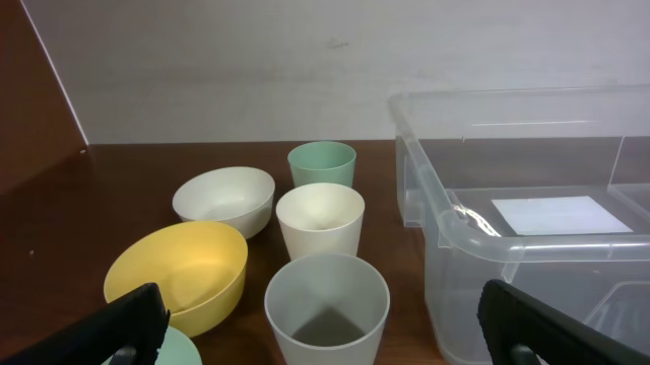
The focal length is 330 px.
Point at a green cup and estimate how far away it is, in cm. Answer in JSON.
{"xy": [321, 160], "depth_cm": 41.0}
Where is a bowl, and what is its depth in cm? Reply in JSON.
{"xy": [190, 257], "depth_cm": 34.3}
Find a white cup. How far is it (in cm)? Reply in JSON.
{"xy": [319, 209], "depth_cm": 33.1}
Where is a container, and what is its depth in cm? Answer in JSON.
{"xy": [524, 160], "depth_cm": 42.2}
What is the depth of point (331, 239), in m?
0.266
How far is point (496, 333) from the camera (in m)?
0.087
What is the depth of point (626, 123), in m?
0.389
